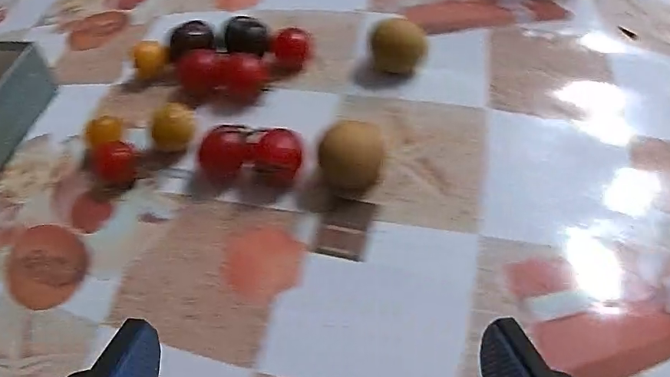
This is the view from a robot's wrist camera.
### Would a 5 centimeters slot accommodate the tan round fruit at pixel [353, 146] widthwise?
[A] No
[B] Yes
B

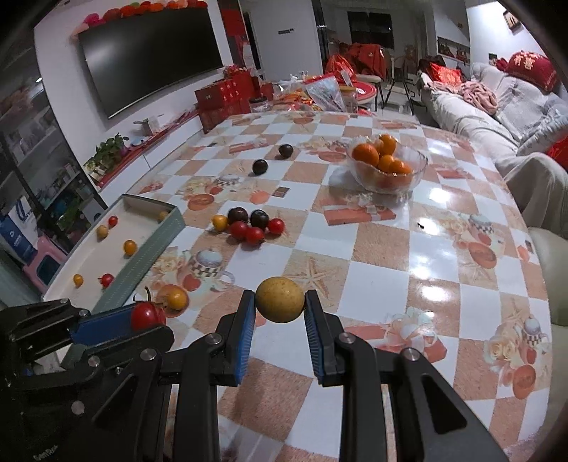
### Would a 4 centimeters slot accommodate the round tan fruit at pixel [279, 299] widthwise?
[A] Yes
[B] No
A

